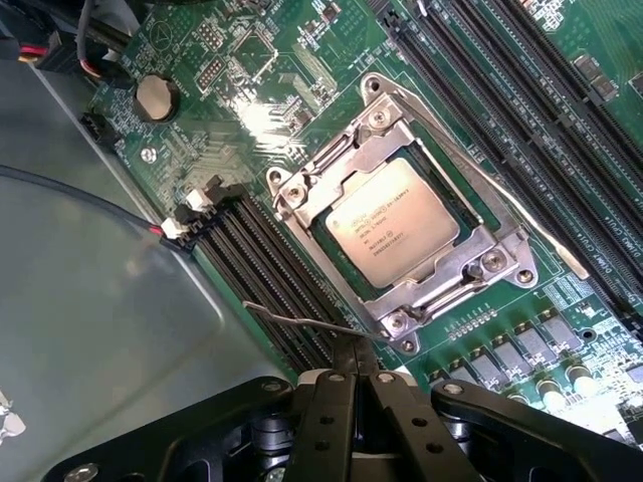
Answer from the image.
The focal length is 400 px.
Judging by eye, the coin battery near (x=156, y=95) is 7 inches from the camera.
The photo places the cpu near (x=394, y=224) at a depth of 6 inches.
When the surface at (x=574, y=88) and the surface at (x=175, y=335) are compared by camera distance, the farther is the surface at (x=175, y=335).
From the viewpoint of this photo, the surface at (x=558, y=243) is 6 inches away.
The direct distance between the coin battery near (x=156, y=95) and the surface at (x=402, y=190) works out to 5 inches.
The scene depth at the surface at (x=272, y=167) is 7 inches.
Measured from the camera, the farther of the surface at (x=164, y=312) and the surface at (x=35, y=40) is the surface at (x=35, y=40).
